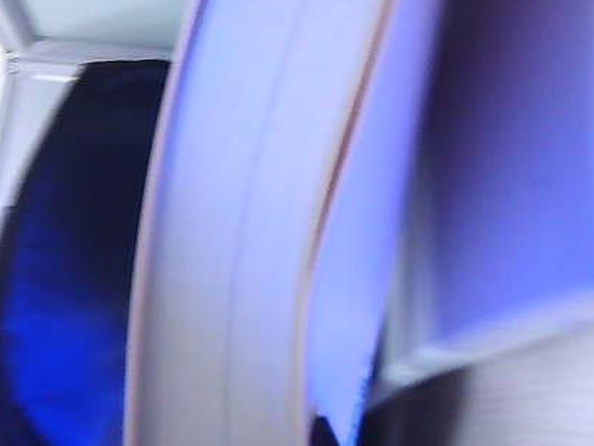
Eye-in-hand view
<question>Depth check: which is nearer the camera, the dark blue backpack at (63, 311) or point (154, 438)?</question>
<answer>Point (154, 438).</answer>
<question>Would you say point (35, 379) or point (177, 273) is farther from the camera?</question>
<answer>Point (35, 379).</answer>
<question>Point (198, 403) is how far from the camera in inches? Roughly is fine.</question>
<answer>Roughly 3 inches.</answer>
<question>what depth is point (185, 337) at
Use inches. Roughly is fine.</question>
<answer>Roughly 3 inches.</answer>
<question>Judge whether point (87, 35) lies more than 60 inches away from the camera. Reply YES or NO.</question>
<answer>NO.</answer>
